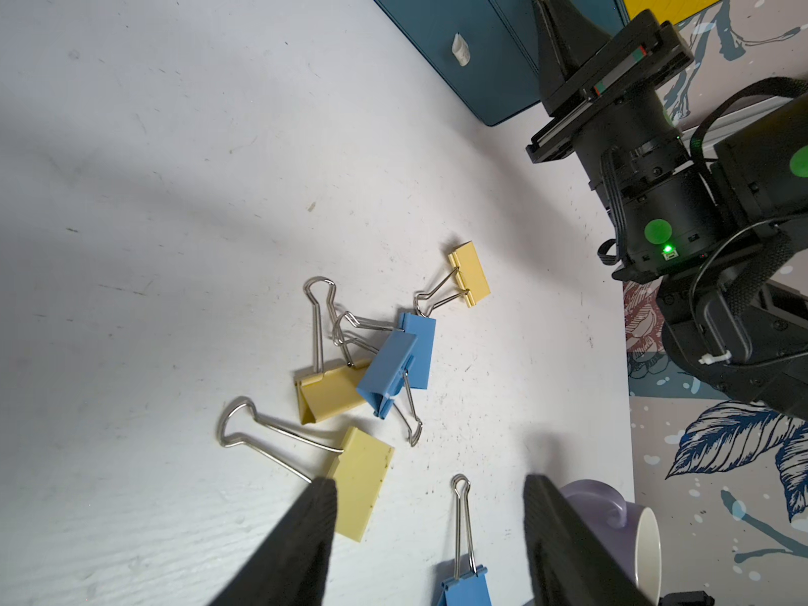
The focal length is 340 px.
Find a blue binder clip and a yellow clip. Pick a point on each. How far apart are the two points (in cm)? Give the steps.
Blue binder clip: pixel (465, 586), depth: about 26.3 cm
Yellow clip: pixel (472, 283), depth: about 31.3 cm
Offset across the image: about 22.2 cm
Depth offset = 31.3 - 26.3 = 5.0 cm
Total distance = sqrt(offset across the image^2 + depth offset^2) = sqrt(22.2^2 + 5.0^2) = 22.8 cm
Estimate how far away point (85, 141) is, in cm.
14.9
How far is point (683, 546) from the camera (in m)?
0.619
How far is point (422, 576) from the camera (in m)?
0.254
